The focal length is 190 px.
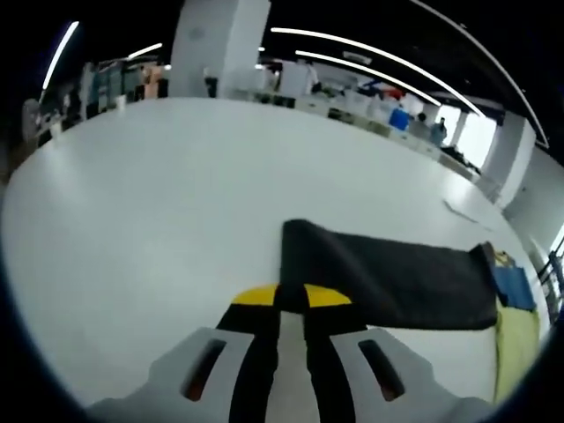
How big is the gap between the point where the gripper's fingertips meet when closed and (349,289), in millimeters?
49

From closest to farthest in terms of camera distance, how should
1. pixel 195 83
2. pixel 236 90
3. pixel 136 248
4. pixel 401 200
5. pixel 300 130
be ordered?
pixel 136 248 → pixel 401 200 → pixel 300 130 → pixel 195 83 → pixel 236 90

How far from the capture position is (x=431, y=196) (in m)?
0.319

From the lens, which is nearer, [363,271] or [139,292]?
[139,292]

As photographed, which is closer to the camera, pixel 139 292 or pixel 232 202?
pixel 139 292

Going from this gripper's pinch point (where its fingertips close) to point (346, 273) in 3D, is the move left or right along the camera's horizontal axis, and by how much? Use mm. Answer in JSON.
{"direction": "right", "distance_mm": 48}

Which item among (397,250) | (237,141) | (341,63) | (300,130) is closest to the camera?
(397,250)

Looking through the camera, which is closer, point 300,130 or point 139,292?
point 139,292

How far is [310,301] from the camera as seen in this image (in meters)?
0.087

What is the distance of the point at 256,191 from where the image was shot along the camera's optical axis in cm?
20.7

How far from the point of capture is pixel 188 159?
0.242 meters

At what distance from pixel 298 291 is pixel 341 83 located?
6897 millimetres

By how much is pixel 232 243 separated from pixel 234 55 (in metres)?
2.686

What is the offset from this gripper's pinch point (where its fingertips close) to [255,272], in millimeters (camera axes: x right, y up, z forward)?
(-22, 3, 2)

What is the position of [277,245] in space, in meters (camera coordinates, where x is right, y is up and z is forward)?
(-0.010, -0.032, 0.151)

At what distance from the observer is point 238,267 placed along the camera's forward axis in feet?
0.417

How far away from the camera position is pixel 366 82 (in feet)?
16.361

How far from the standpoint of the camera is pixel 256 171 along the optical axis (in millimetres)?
244

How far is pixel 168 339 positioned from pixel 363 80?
23.267 ft

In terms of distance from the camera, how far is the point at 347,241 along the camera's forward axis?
16.9 cm

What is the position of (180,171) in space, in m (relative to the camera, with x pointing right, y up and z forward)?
(-0.143, 0.046, 0.213)

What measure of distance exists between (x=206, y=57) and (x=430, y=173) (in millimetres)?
2628

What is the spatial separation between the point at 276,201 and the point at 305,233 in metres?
0.054

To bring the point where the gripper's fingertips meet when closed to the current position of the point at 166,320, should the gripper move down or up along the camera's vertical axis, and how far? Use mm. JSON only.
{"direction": "down", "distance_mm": 20}

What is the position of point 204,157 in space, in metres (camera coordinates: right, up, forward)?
(-0.127, 0.074, 0.254)

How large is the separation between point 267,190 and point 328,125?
527mm

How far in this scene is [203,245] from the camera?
13.5cm
